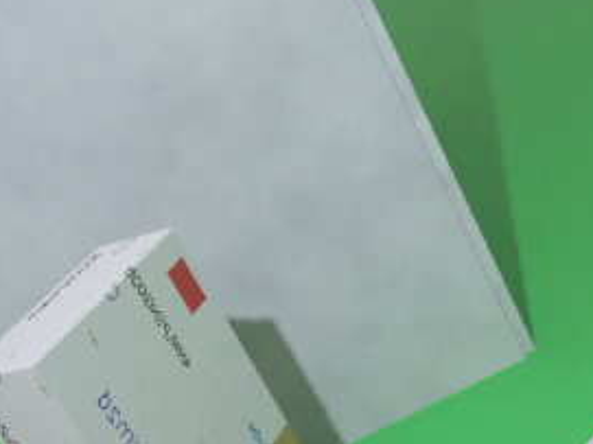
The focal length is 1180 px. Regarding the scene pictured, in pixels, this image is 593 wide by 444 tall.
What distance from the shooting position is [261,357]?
58.8cm

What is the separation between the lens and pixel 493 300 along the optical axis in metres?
0.58

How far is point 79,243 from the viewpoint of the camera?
563mm

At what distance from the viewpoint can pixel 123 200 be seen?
0.56 m

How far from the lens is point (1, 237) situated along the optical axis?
560 mm

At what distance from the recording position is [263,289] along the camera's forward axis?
57.6 cm

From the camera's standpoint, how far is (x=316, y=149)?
1.820 feet

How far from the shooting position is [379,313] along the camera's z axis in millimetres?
584
